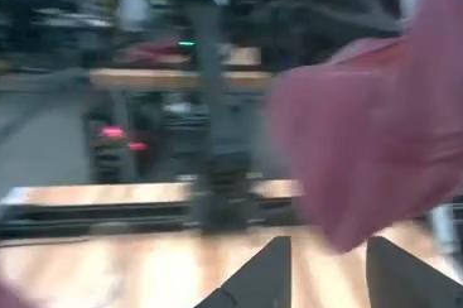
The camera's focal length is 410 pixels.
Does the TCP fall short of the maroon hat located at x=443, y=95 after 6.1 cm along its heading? No.
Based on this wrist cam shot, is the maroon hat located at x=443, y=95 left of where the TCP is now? No.
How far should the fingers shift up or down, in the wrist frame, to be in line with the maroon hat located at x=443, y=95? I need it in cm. Up: 3.9 cm.
